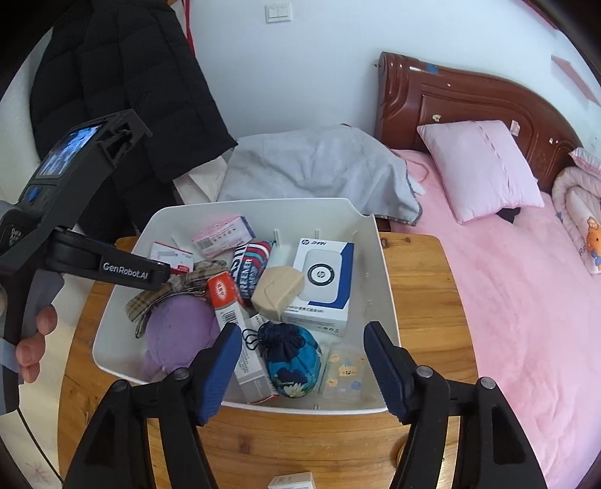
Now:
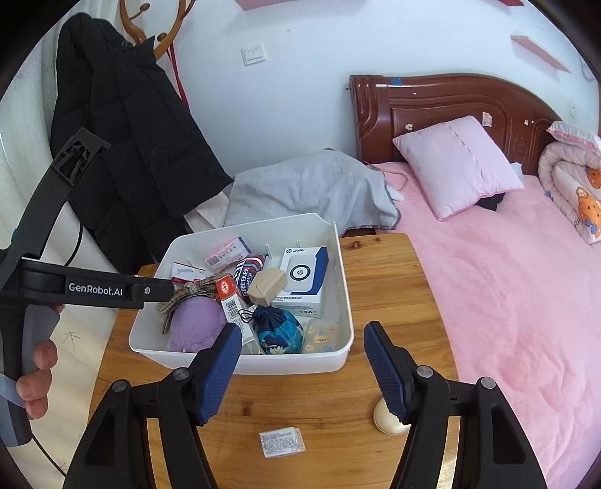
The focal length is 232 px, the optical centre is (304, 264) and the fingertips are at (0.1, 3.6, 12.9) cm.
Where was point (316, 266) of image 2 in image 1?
[341, 268]
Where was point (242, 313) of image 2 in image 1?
[247, 336]
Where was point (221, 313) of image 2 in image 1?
[214, 324]
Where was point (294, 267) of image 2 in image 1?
[312, 265]
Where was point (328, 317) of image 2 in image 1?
[351, 337]
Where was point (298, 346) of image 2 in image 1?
[318, 379]
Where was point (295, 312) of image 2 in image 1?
[312, 328]
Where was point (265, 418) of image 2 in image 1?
[268, 457]
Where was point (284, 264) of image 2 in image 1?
[299, 259]
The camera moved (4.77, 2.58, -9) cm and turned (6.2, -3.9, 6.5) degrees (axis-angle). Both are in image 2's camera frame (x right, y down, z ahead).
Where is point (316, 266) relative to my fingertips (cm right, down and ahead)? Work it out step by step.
Same point in image 1: (341, 268)
Lens distortion: small
Without the rotation = (341, 268) rotated by (-6.2, 3.9, -6.5) degrees = (359, 288)
Disparity in x = 359 - 316 = 43 px
Pixels from centre = 359 - 304 = 55 px
Depth = (focal length * move right - pixels from centre * move ahead) / disparity = (232 * 4.77 - 55 * (-9)) / 43 = (1106.64 - (-495)) / 43 = 1601.64 / 43 = 37.2 cm
Right of the camera = (x - centre x) * depth / focal length = (316 - 304) * 37.2 / 232 = 1.9 cm
Down from the camera = (y - centre y) * depth / focal length = (266 - 264) * 37.2 / 232 = 0.3 cm
Offset = (right, down, depth) - fingertips = (1.9, 0.3, 37.2) - (0.1, 3.6, 12.9) = (1.8, -3.3, 24.3) cm
Between the fingers? no
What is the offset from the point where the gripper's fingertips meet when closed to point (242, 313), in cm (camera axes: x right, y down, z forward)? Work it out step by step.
Same point in image 1: (247, 336)
Lens distortion: small
Without the rotation = (247, 336) rotated by (-6.2, 3.9, -6.5) degrees = (272, 369)
Disparity in y = 369 - 313 = 56 px
Pixels from centre = 369 - 264 = 105 px
Depth = (focal length * move down - pixels from centre * move ahead) / disparity = (232 * 2.58 - 105 * (-9)) / 56 = (598.56 - (-945)) / 56 = 1543.56 / 56 = 27.6 cm
Right of the camera: about -7.7 cm
Down from the camera: about 6.1 cm
Offset = (right, down, depth) - fingertips = (-7.7, 6.1, 27.6) - (0.1, 3.6, 12.9) = (-7.8, 2.5, 14.7) cm
Between the fingers? no
